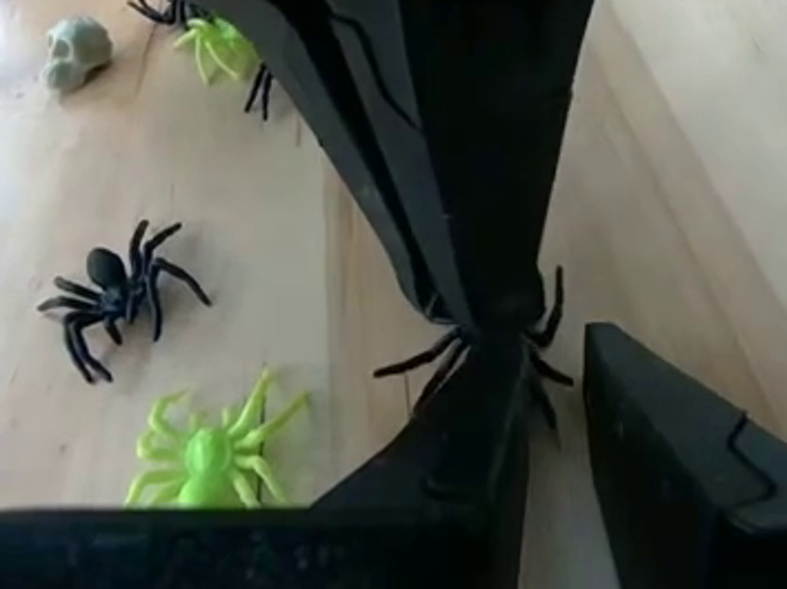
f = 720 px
From the camera's view, which side of the green spider near <205, 456> should I push, right or left, to slide it toward the pale skull?
Answer: right
If you crop this photo from the bottom edge upward, is the pale skull the last of the two to be cut away, compared with the green spider near <205, 456>?
Answer: yes
Sweeping across the image from its right edge, which of the pale skull or the green spider near <205, 456> would the gripper draw level with first?
Answer: the green spider
Would it be accurate to say the pale skull is farther from the camera than the green spider near <205, 456>?
Answer: yes
For a grab at the centre of this view, which way would the grab be too far relative to the black spider near <107, 305>, left or right?
Answer: right
Would it be correct to say the pale skull sits farther from the lens than the green spider near <205, 456>?
Answer: yes
